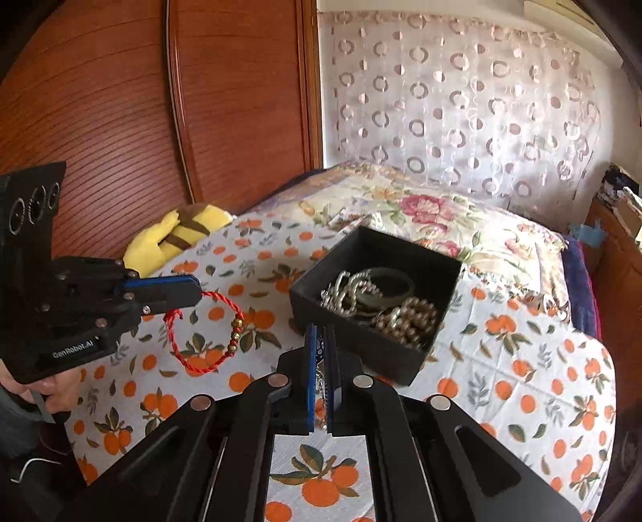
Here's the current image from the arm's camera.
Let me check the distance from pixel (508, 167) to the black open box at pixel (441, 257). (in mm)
roughly 1871 mm
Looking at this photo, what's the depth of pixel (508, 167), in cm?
roughly 133.7 cm
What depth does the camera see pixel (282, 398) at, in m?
roughly 0.073 m
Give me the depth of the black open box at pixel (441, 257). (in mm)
roughly 233 mm
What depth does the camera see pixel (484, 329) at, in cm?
roughly 22.0 cm
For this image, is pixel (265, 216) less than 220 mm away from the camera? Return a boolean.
false
